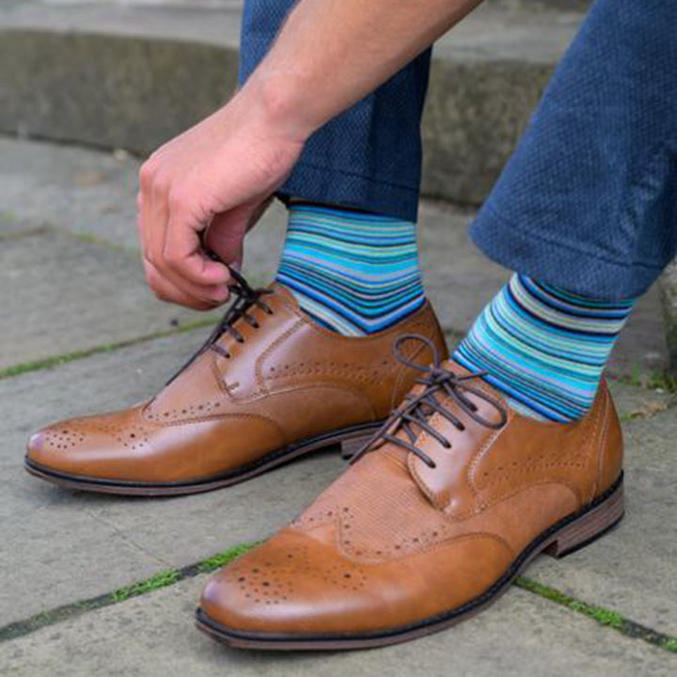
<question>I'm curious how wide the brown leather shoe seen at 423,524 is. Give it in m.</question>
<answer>approximately 0.12m</answer>
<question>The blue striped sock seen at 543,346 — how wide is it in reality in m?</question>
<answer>approximately 0.09m</answer>
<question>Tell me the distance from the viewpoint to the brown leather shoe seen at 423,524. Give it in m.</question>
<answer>approximately 1.24m</answer>
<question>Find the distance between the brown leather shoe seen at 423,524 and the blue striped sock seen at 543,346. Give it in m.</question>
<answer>approximately 0.13m</answer>
